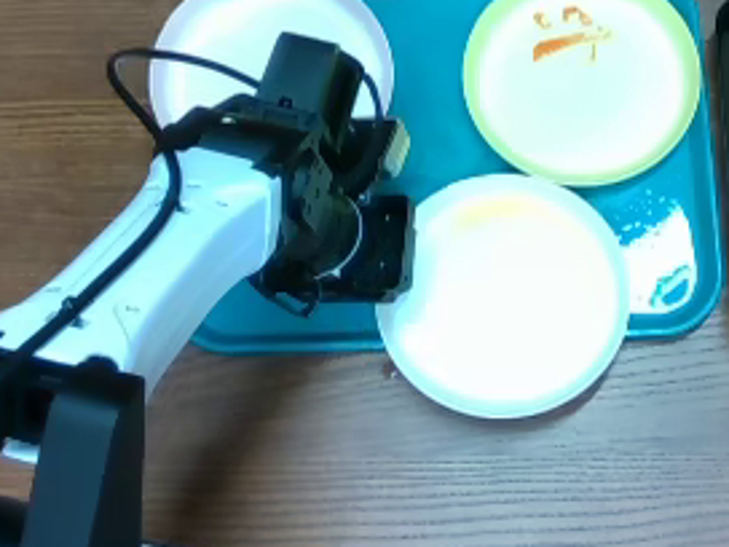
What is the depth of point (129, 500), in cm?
46.4
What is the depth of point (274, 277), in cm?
80.8
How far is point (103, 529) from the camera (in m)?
0.44
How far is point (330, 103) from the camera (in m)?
0.73
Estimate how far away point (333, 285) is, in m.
0.79
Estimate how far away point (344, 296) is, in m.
0.79
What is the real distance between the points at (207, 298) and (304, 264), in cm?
18.5
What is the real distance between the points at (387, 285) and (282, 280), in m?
0.08
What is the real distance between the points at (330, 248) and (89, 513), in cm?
32.6
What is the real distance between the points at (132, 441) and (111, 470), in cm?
1.7
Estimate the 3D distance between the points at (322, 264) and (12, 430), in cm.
29.3
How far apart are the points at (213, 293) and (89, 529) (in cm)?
15.4
